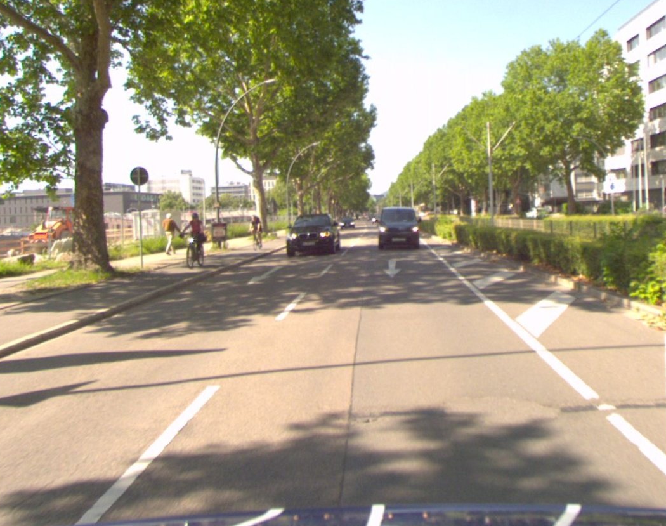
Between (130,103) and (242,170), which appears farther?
(242,170)

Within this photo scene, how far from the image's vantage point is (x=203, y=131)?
41.7 metres

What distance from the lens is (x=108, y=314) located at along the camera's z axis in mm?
11067

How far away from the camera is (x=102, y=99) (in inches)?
616

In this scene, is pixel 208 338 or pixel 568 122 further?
pixel 568 122

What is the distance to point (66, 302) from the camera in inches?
491

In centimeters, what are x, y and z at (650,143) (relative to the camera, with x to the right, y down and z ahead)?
(3912, -1460, 6705)

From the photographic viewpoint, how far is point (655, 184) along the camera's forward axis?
2619 inches

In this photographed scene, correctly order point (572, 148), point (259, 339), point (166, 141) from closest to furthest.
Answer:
1. point (259, 339)
2. point (166, 141)
3. point (572, 148)

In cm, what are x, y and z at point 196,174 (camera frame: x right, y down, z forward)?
(-946, -627, 4120)

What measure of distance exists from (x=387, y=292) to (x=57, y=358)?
632 centimetres

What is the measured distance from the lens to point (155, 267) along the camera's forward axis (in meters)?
20.2

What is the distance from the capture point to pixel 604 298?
32.8 feet

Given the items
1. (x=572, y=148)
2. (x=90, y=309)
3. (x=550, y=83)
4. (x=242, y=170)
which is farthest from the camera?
(x=550, y=83)

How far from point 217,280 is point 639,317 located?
38.6 feet

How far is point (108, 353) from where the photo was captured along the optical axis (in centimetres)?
820

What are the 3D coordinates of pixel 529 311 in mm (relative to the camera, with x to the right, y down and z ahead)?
(3382, 814, 9716)

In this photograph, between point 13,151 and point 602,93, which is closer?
point 13,151

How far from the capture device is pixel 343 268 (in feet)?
59.1

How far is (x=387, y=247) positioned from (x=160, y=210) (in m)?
32.6

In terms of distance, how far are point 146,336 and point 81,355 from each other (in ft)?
3.85

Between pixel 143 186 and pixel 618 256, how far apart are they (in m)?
14.0

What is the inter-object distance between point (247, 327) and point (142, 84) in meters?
17.2
